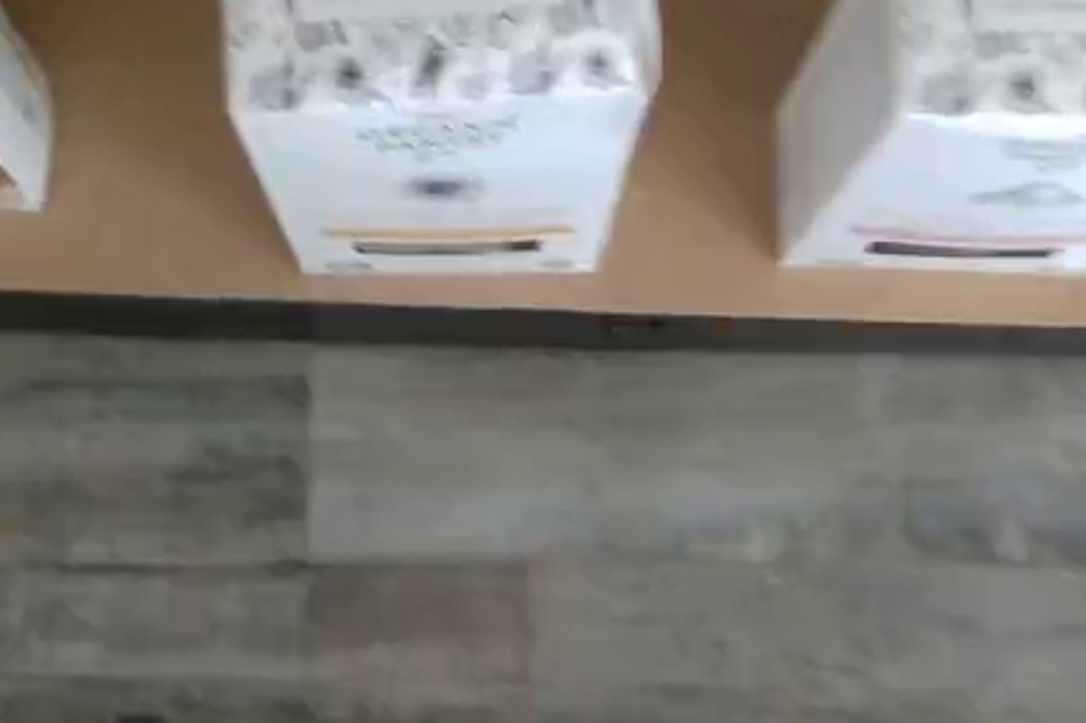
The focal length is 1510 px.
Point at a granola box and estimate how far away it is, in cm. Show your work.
Position in the image: (442, 66)
Edge pixels: (231, 92), (657, 82)
Apparent span = √((657 - 231)² + (92 - 82)²) = 426 px
Actual span ≈ 12.3 cm
Distance from the camera = focal length · actual span / apparent span = 1510 · 12.3 / 426 = 43.6 cm
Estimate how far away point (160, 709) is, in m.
0.66
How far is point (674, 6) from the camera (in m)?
0.64
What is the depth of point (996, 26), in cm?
44.1
